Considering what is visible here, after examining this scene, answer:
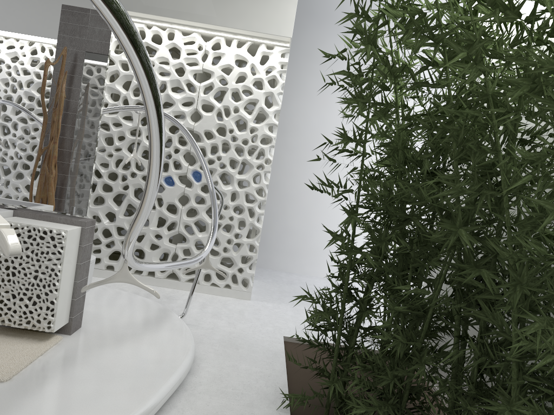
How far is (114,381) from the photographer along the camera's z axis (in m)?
2.91

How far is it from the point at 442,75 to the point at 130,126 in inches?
152

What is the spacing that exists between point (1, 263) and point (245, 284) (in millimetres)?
3288

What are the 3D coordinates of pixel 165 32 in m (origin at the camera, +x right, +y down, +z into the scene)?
(-1.33, -2.09, 5.72)

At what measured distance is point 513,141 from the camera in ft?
7.00

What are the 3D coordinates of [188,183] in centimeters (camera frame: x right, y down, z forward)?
(-121, -33, 653)

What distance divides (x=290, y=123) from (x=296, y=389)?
17.1 ft

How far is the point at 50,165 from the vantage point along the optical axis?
11.7 ft

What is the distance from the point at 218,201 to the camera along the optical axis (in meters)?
5.88

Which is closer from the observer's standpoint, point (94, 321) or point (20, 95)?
point (20, 95)

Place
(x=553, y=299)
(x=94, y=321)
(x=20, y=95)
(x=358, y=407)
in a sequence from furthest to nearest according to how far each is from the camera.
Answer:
(x=94, y=321) → (x=20, y=95) → (x=358, y=407) → (x=553, y=299)

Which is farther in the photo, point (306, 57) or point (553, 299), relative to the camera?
point (306, 57)

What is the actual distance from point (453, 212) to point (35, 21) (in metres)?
3.18

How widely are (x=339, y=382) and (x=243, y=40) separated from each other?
165 inches

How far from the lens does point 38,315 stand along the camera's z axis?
3500 millimetres

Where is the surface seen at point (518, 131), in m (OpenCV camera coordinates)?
(1.06, -0.34, 2.12)

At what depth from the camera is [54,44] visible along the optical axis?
352 centimetres

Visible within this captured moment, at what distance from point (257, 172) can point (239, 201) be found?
414mm

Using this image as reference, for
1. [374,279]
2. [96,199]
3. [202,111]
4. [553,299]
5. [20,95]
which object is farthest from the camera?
[96,199]

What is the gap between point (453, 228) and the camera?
218cm

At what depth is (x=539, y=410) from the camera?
4.73 ft

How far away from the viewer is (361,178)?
3.01 m

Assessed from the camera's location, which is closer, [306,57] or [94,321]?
[94,321]
